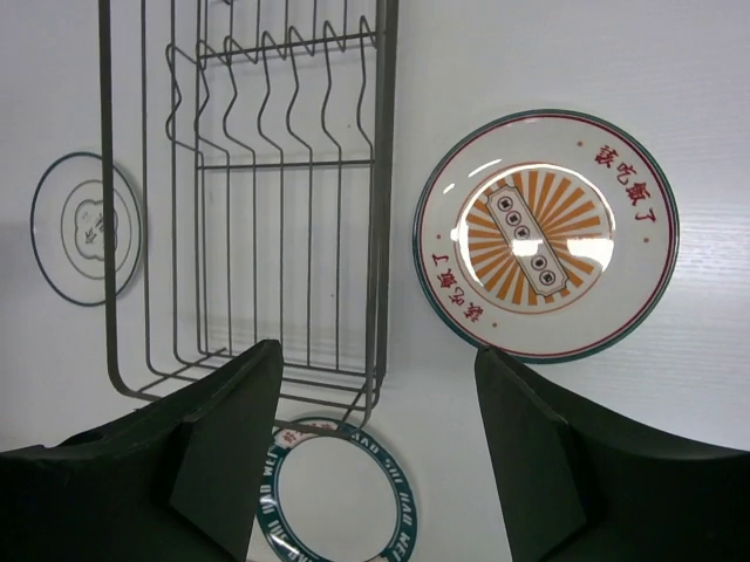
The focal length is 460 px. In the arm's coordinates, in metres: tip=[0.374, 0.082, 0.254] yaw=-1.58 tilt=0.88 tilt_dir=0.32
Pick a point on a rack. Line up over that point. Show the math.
Rack: at (261, 141)
Spot straight below the gripper: (490, 300)
Offset right in the image ≈ -0.222 m
Offset up in the image ≈ 0.157 m
Image right, in the arm's axes = (cos(yaw), sin(yaw)) = (cos(-1.58), sin(-1.58)) = (-0.009, -1.000)
Image up, in the arm's axes = (-sin(yaw), cos(yaw)) = (1.000, -0.009)
Move = offset right × image right + offset up × image up = -0.222 × (-0.009, -1.000) + 0.157 × (1.000, -0.009) = (0.159, 0.221) m
New position = tip + move = (0.374, 0.082) + (0.159, 0.221) = (0.533, 0.303) m
Length of the move = √(0.159² + 0.221²) = 0.272 m
Already lined up (within 0.02 m)? 0.272 ≥ 0.02, so no
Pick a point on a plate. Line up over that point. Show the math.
Plate: at (547, 227)
Spot straight below the gripper: (490, 300)
Offset right in the image ≈ 0.047 m
Offset up in the image ≈ 0.060 m
Image right, in the arm's axes = (cos(yaw), sin(yaw)) = (cos(-1.58), sin(-1.58)) = (-0.009, -1.000)
Image up, in the arm's axes = (-sin(yaw), cos(yaw)) = (1.000, -0.009)
Move = offset right × image right + offset up × image up = 0.047 × (-0.009, -1.000) + 0.060 × (1.000, -0.009) = (0.060, -0.048) m
New position = tip + move = (0.374, 0.082) + (0.060, -0.048) = (0.434, 0.034) m
Length of the move = √(0.060² + (-0.048)²) = 0.077 m
Already lined up (within 0.02 m)? 0.077 ≥ 0.02, so no
